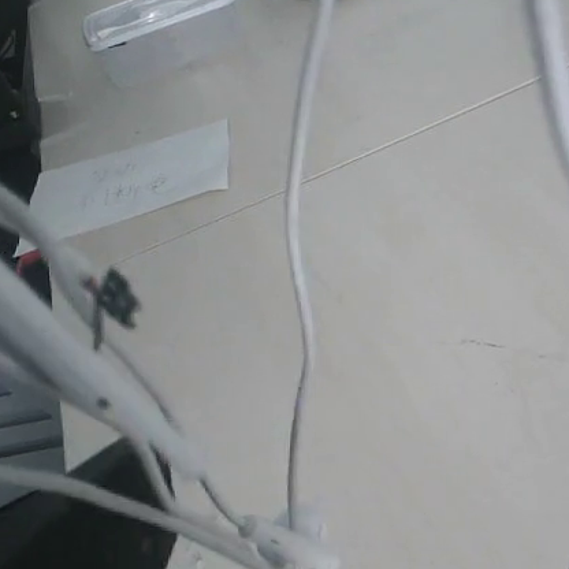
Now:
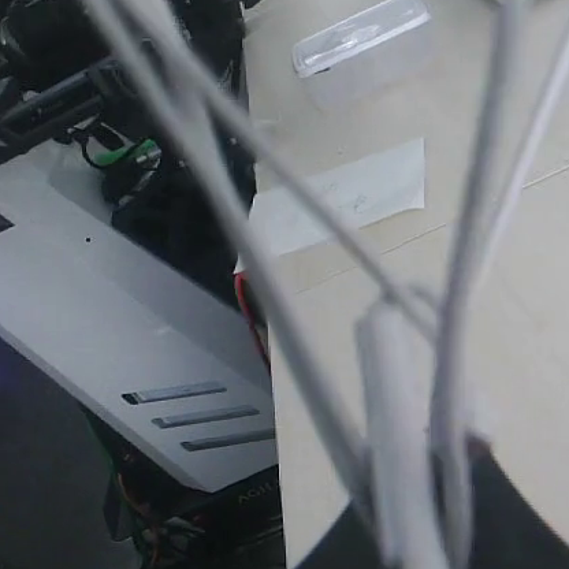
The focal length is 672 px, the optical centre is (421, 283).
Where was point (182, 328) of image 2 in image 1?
out of view
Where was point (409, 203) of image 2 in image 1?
[212, 184]
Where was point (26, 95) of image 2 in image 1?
out of view
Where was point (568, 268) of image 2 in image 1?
[366, 247]
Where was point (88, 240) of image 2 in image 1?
out of view
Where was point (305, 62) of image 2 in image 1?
[98, 34]
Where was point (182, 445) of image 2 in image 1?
out of view
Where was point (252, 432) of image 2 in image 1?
[44, 436]
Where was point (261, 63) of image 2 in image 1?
[49, 33]
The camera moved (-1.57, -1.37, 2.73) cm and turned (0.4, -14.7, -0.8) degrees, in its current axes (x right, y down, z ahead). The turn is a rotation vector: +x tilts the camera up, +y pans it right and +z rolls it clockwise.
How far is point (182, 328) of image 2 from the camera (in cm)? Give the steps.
In image 1: out of view, so can't triangulate
Estimated depth ≈ 113.7 cm
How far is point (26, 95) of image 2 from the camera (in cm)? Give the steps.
In image 1: out of view, so can't triangulate
Estimated depth ≈ 82.3 cm
